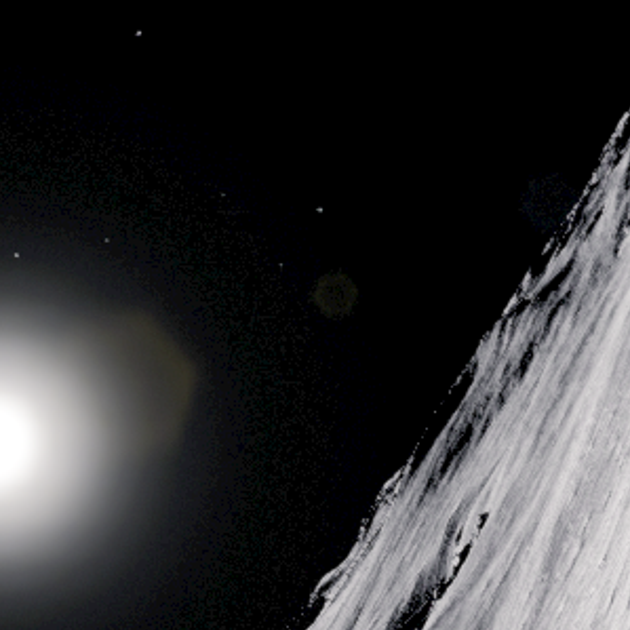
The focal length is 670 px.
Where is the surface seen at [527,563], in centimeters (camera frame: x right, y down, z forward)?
(1582, 1771, 4819)

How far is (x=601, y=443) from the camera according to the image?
40135 mm

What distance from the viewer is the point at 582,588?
29029mm

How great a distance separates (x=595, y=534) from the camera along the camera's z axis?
1242 inches

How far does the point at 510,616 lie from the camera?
147ft

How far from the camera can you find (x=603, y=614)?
968 inches

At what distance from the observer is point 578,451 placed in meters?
48.2

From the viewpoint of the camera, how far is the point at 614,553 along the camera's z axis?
26.9 metres

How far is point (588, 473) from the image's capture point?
40.2m

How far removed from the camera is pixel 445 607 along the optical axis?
75.6 meters

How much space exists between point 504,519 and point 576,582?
4905 centimetres

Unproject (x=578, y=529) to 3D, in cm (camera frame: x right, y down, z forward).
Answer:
(1476, 1168, 3605)

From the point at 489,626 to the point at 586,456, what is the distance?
16380 millimetres

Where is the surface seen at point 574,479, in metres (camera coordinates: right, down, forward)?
(18.01, 11.07, 44.50)
